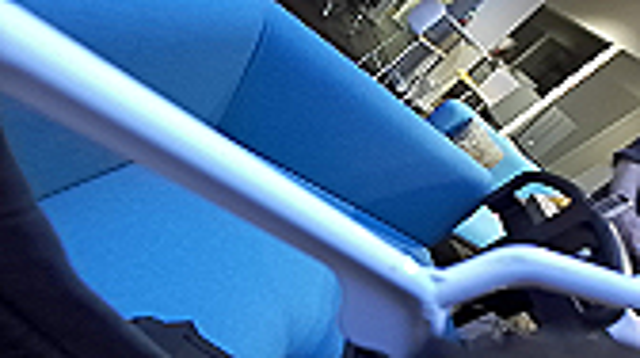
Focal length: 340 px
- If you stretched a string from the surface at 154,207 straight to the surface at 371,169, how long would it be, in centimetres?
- approx 59.8 cm
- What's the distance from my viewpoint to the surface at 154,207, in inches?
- 25.9 in, roughly.
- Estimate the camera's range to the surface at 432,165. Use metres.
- It's about 1.024 m away.
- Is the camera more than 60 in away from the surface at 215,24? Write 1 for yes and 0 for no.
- 0
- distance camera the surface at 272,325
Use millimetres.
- 656 mm or so.
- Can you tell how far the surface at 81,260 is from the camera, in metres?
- I'd say 0.520 m.
